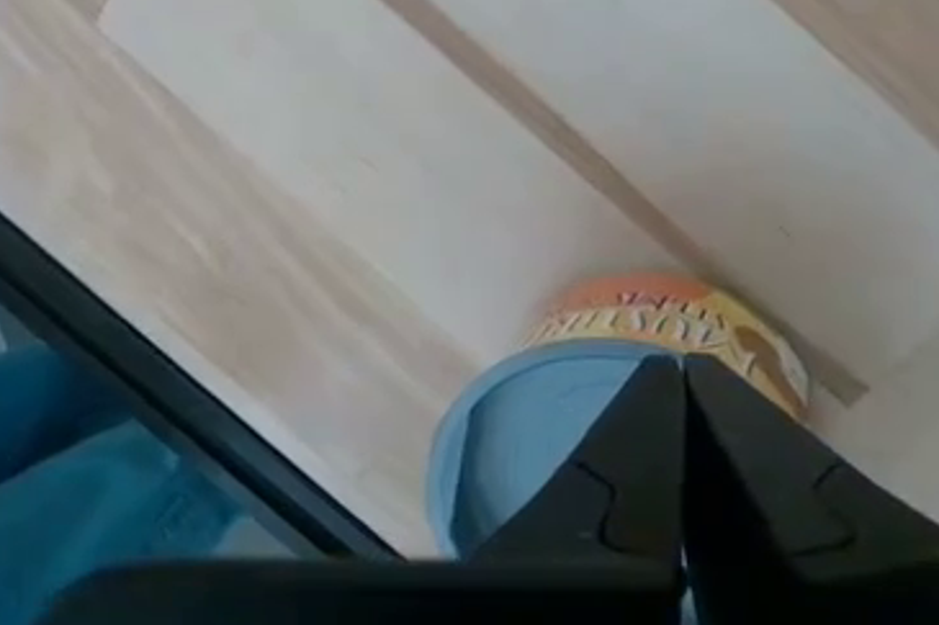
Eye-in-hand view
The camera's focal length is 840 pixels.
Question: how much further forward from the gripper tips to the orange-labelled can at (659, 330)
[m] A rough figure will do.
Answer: Approximately 0.03 metres.

